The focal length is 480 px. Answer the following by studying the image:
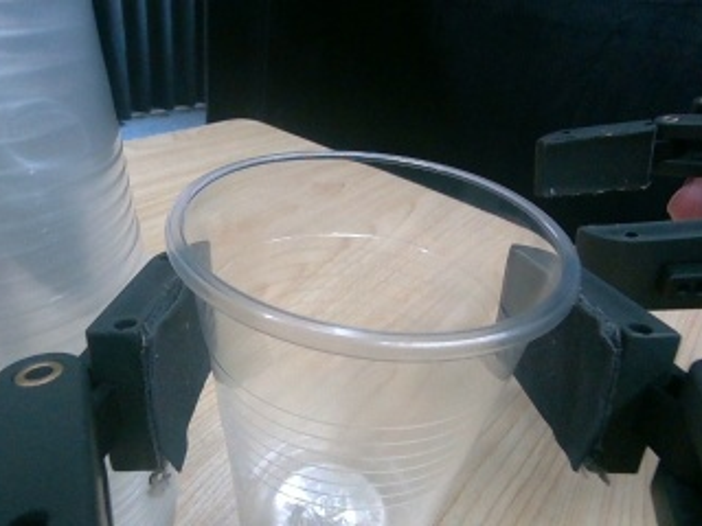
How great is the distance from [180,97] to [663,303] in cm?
255.3

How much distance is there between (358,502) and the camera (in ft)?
0.279

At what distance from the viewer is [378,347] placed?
6.2cm

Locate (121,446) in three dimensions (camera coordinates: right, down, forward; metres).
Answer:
(-0.036, 0.029, 0.072)

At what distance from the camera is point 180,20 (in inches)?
85.21

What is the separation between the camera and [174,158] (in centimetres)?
41.8

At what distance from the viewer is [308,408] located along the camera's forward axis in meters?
0.071

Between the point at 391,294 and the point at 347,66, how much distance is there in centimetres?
133.8

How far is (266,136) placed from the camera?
0.506 m

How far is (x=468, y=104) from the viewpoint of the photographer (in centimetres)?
117.4

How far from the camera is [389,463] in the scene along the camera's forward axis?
7.9cm

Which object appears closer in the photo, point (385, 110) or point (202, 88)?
point (385, 110)

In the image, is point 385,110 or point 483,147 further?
point 385,110

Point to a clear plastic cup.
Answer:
[365,362]

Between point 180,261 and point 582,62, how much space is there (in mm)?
1133

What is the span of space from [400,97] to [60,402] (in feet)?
4.312

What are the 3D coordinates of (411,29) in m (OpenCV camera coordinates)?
(0.148, -0.585, 1.204)

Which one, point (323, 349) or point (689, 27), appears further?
point (689, 27)
